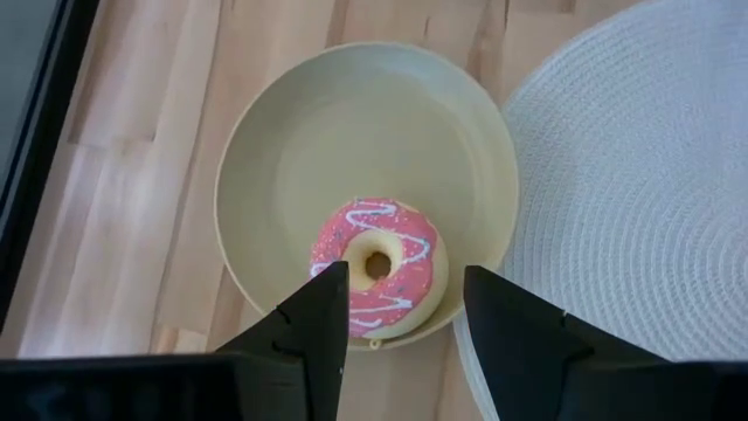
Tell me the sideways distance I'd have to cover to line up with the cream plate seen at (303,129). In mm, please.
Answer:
Compared with the fingertips, the cream plate seen at (303,129) sits off to the side by 64 mm to the left.
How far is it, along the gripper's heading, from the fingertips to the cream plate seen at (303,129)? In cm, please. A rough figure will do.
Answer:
Moving straight along its axis, the tool tip reaches the level of the cream plate seen at (303,129) after 18 cm.
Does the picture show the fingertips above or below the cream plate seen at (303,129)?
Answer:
The fingertips appear below the cream plate seen at (303,129) in the picture.
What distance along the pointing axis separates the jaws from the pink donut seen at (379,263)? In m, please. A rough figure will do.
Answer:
Moving straight along its axis, the tool tip reaches the level of the pink donut seen at (379,263) after 0.11 m.
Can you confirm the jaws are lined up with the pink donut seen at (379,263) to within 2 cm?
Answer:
Nope.
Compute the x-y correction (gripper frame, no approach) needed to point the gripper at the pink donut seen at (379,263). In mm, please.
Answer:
The alignment correction needed for the pink donut seen at (379,263) in gripper coordinates is 9 mm to the left and 49 mm down.
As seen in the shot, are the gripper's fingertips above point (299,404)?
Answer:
Yep.
